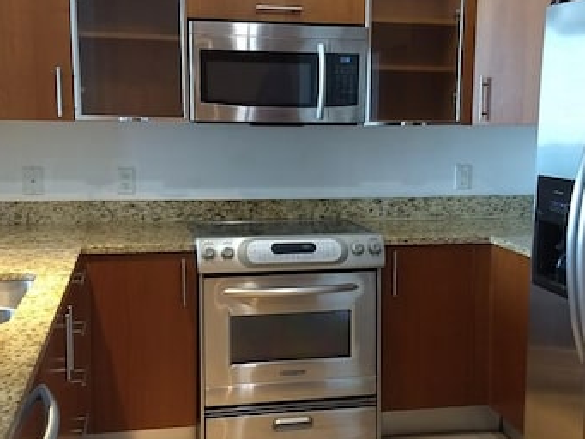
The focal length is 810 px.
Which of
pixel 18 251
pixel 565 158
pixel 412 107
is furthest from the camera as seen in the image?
pixel 412 107

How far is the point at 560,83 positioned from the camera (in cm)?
234

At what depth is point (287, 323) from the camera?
3127 millimetres

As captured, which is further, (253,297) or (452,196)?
(452,196)

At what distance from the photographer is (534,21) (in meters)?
3.29

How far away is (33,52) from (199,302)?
3.75 feet

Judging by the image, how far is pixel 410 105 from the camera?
134 inches

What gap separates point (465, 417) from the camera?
340 centimetres

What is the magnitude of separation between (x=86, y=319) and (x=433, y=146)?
1.76m

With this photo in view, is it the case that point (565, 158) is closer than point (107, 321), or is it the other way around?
point (565, 158)

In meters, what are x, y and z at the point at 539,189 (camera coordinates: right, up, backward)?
(0.77, 0.09, -2.48)

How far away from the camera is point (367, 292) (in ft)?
10.3

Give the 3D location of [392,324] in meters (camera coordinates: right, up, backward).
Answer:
(0.40, -0.43, -3.26)

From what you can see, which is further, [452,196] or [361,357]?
[452,196]

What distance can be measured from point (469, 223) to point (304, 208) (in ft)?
2.46

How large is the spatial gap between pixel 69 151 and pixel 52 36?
555mm

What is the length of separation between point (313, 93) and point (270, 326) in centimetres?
94

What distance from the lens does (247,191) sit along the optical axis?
365 cm

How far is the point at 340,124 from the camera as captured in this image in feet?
11.1

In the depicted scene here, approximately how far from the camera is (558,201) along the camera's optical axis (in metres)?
2.35

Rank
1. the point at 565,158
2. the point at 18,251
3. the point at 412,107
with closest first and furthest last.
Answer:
the point at 565,158 < the point at 18,251 < the point at 412,107

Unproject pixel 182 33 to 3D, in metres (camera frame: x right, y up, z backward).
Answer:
(-0.43, 0.73, -3.20)

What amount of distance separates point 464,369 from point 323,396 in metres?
0.62
